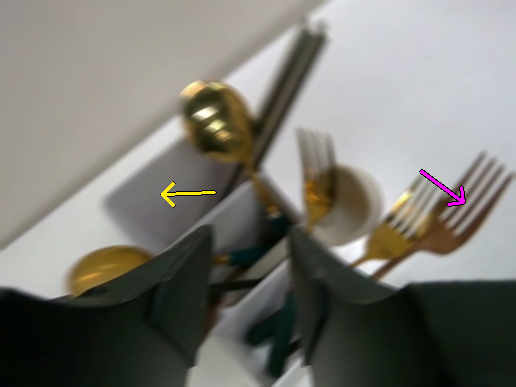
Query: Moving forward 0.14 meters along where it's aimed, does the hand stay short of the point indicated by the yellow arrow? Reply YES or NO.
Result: NO
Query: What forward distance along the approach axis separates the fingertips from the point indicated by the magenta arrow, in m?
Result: 0.023 meters more.
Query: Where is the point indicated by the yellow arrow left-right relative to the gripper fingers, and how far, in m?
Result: 0.063 meters to the left, roughly.
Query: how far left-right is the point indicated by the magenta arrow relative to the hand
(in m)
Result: 0.116 meters to the right, more or less.
